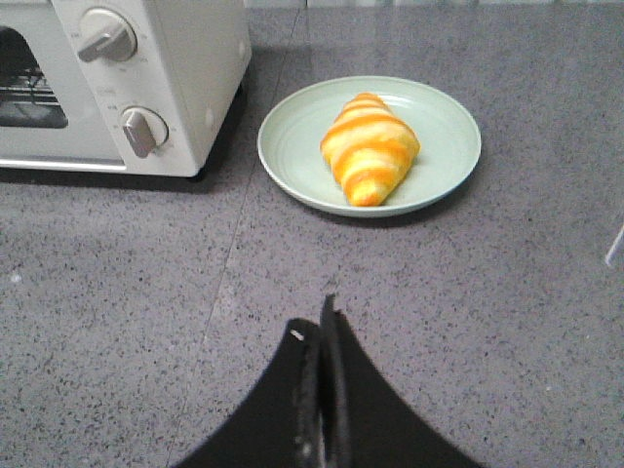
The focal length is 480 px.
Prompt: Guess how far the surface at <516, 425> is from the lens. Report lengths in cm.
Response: Roughly 27.7 cm.

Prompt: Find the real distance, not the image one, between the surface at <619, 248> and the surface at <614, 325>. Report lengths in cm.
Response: Looks like 7.1 cm.

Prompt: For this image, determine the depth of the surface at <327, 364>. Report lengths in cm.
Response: 9.2 cm or so.

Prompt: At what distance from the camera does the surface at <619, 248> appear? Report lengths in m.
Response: Depth: 0.359 m.

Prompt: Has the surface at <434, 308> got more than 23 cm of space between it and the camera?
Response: yes

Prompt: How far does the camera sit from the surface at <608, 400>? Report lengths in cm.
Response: 28.4 cm or so.

